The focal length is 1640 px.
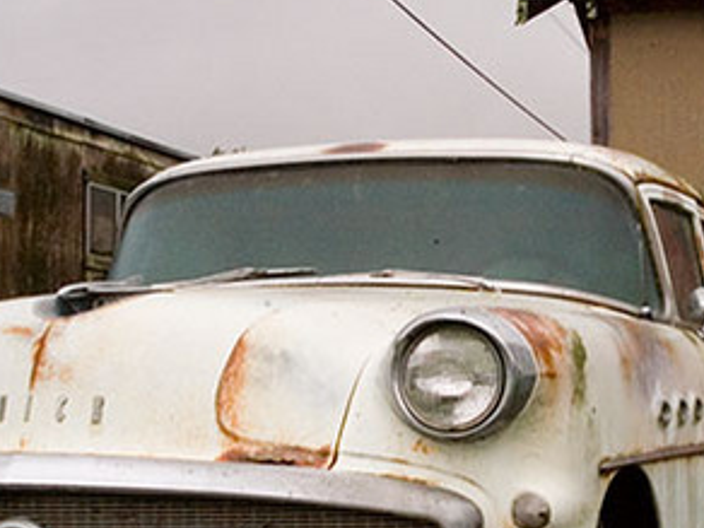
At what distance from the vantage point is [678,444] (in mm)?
3446

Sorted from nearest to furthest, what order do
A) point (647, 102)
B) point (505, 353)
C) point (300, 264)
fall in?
1. point (505, 353)
2. point (300, 264)
3. point (647, 102)

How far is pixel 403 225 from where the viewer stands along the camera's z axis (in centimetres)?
388

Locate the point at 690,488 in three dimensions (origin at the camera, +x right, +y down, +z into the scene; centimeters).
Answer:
(74, 49, 353)

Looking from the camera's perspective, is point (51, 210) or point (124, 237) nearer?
point (124, 237)

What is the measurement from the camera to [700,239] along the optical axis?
178 inches

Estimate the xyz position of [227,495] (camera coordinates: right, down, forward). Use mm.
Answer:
(-207, 386, 2731)

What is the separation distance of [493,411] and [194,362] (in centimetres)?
57

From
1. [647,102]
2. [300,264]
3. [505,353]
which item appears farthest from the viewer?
[647,102]

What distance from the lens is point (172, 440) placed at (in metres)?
2.85

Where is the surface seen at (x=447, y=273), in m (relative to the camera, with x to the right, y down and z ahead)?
(0.22, 0.02, 3.73)

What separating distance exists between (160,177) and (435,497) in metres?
1.99

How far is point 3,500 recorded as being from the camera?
2.89 metres

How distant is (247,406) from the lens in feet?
9.41

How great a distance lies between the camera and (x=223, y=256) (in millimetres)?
4008

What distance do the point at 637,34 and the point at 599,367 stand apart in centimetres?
586

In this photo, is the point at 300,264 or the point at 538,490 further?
the point at 300,264

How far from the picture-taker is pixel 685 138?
8497mm

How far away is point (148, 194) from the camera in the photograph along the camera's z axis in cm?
439

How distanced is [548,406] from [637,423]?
16.2 inches

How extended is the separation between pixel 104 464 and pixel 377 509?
1.57 feet

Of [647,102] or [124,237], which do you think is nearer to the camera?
[124,237]

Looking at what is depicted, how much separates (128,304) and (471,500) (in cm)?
86
